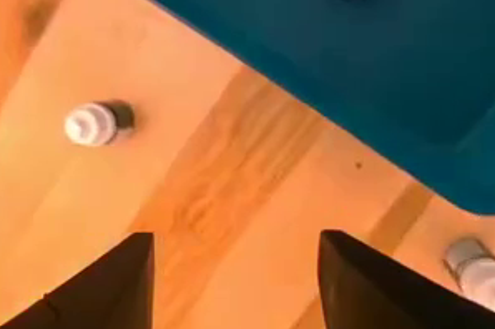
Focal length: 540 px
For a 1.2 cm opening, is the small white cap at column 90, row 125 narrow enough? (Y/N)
N

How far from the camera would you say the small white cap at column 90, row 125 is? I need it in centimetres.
23.6 cm

